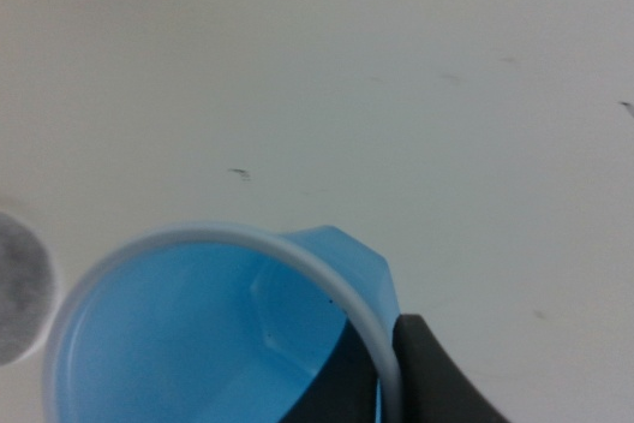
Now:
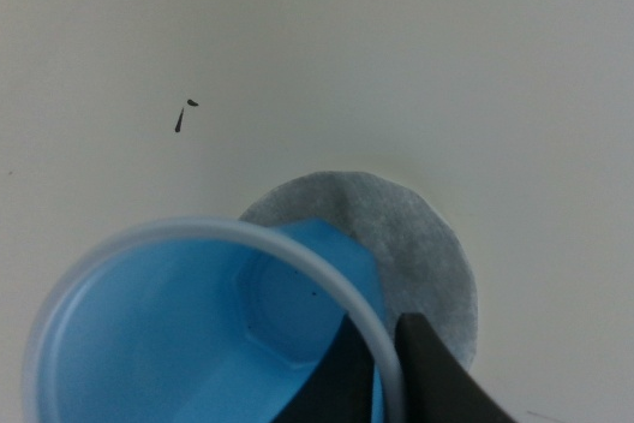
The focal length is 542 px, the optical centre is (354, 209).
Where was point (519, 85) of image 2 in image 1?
[59, 148]
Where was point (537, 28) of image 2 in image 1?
[61, 118]
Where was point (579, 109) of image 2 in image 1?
[87, 153]
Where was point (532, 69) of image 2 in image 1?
[63, 138]
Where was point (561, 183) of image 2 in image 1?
[88, 190]
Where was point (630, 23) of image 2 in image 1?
[99, 107]
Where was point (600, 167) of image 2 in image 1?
[104, 178]
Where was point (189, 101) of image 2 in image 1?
out of view
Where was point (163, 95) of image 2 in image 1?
out of view
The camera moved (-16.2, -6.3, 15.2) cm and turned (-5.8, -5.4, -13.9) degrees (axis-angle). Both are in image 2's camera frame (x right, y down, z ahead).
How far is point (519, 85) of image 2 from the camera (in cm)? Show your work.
Same point in image 1: (59, 148)
Lens distortion: small
Without the rotation = (59, 148) rotated by (5.8, 5.4, 13.9) degrees = (145, 34)
Shift in x = 145 − 519 = -374 px
Pixels from centre = 145 − 354 = -209 px
Depth = (focal length × move right − pixels from centre × move ahead) ÷ shift = (542 × (-16.2) − (-209) × 15.2) ÷ (-374) = (-8780.4 − (-3176.8)) ÷ (-374) = -5603.6 ÷ (-374) = 15.0 cm
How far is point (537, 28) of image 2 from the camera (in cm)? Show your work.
Same point in image 1: (61, 118)
Lens distortion: small
Without the rotation = (61, 118) rotated by (5.8, 5.4, 13.9) degrees = (152, 5)
Shift in x = 152 − 537 = -385 px
Pixels from centre = 152 − 354 = -202 px
Depth = (focal length × move right − pixels from centre × move ahead) ÷ shift = (542 × (-16.2) − (-202) × 15.2) ÷ (-385) = (-8780.4 − (-3070.4)) ÷ (-385) = -5710 ÷ (-385) = 14.8 cm
